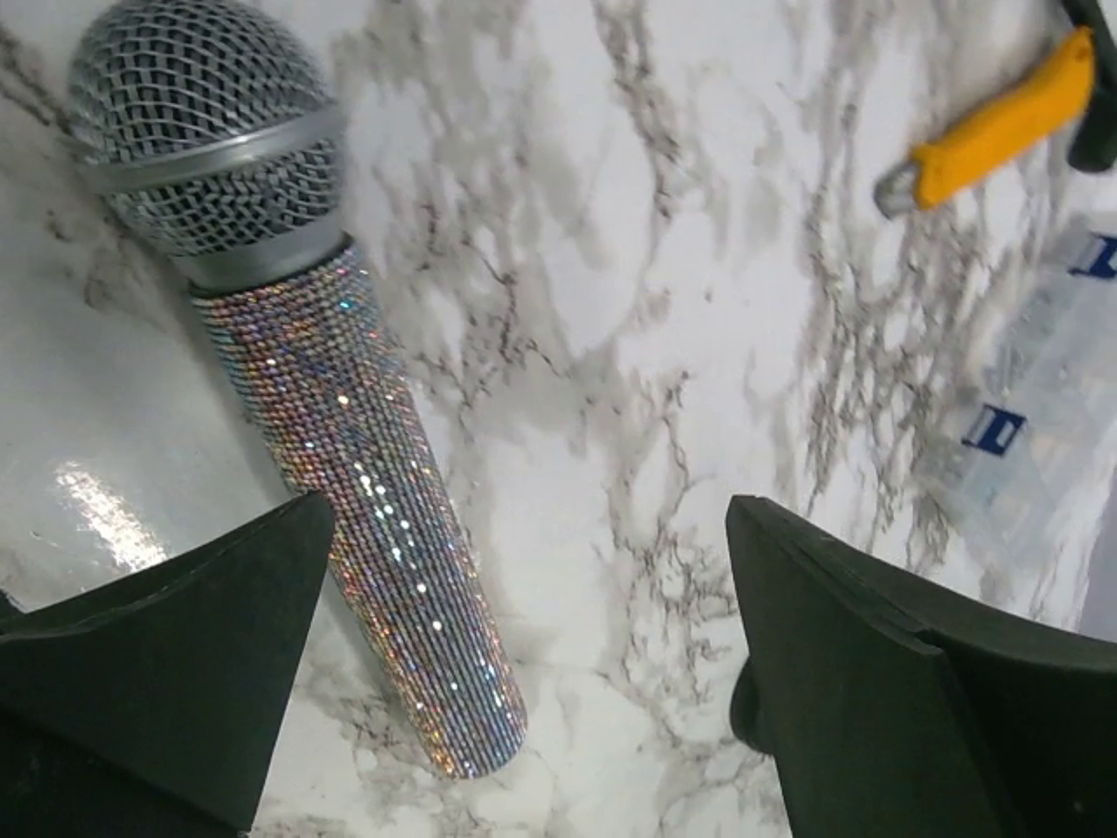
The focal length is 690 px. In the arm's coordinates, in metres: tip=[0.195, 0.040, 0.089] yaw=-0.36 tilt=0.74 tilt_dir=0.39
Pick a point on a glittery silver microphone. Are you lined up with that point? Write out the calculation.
Glittery silver microphone: pixel (206, 121)
Where the gripper would land if lowered straight down: (434, 434)
Offset right in the picture ≈ -0.047 m
Offset up in the picture ≈ 0.079 m
Picture right, in the arm's axes = (cos(yaw), sin(yaw)) = (cos(-0.36), sin(-0.36)) = (0.936, -0.352)
Picture up, in the arm's axes = (-sin(yaw), cos(yaw)) = (0.352, 0.936)
Move = offset right × picture right + offset up × picture up = -0.047 × (0.936, -0.352) + 0.079 × (0.352, 0.936) = (-0.016, 0.090) m
Target = tip + move = (0.195, 0.040) + (-0.016, 0.090) = (0.179, 0.130) m
Length of the move = √((-0.016)² + 0.090²) = 0.091 m
Lined up (within 0.02 m)? 0.091 ≥ 0.02, so no
